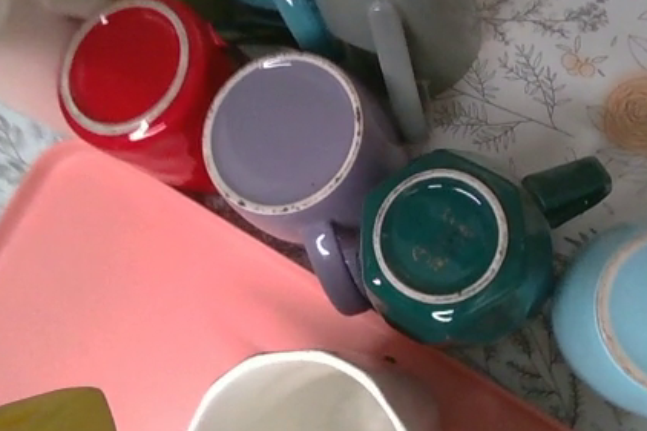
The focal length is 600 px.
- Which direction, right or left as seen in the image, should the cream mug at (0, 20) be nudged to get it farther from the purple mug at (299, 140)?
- left
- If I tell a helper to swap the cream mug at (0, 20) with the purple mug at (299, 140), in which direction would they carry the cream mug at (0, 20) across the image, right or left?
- right
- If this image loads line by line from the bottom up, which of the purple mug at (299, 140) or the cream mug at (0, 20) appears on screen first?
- the purple mug
